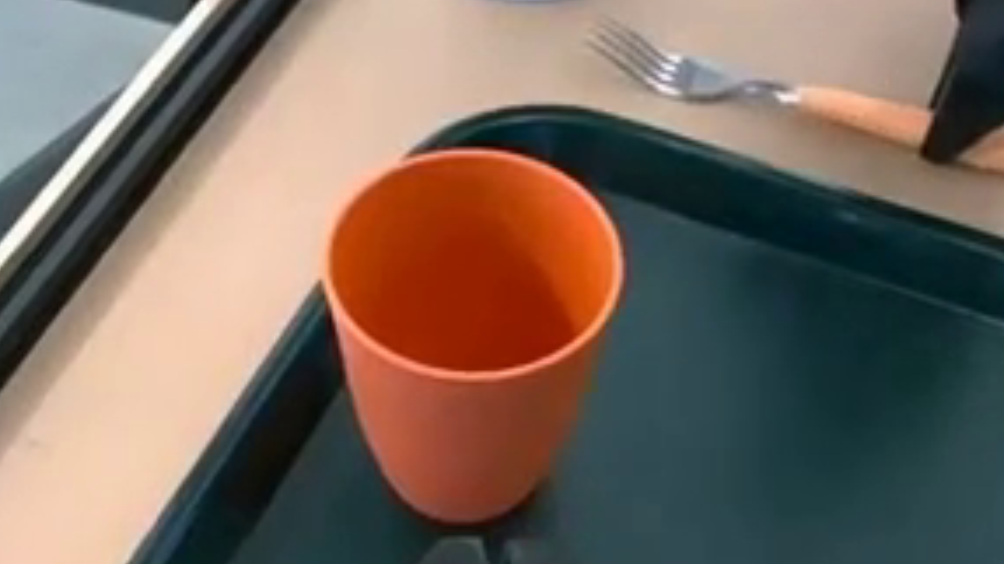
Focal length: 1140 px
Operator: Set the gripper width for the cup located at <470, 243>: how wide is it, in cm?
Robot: approximately 7.7 cm
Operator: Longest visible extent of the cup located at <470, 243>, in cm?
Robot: approximately 10.8 cm
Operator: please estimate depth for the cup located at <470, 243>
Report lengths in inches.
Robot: approximately 13.4 in
